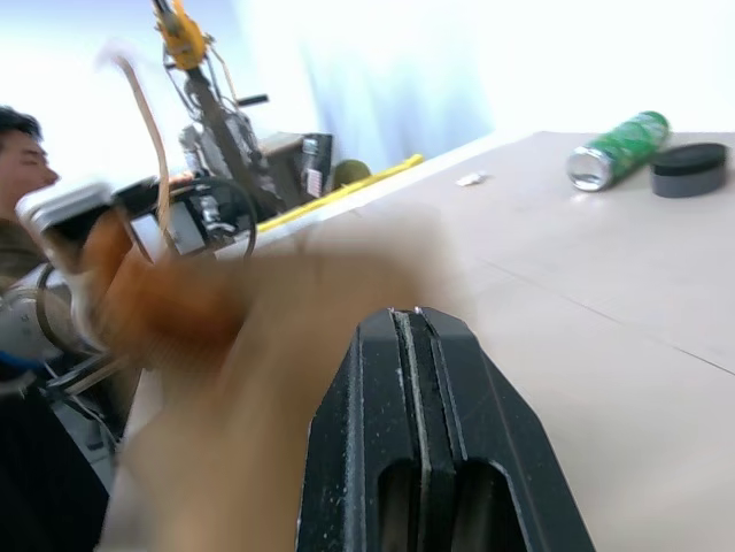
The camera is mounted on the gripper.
Query: How far away does point (459, 342) sit from the point where this was shot? A rough figure will do.
Result: 75 millimeters
Query: I need to know which of point (391, 359) and the person at (24, 150) is farther from the camera.
Result: the person at (24, 150)
Query: Length of the straight line joining the person at (24, 150) and point (625, 327)? A rough figure will do.
Result: 1086 millimeters
Query: Compared with point (687, 357), is point (635, 131) closer to the camera? Reply YES or NO.
Result: NO
Query: I'd like to know which is nearer the camera: point (513, 262) or point (464, 374).
Result: point (464, 374)
Query: Is the camera more than 100 millimeters away from point (625, 327)? Reply YES or NO.
Result: YES
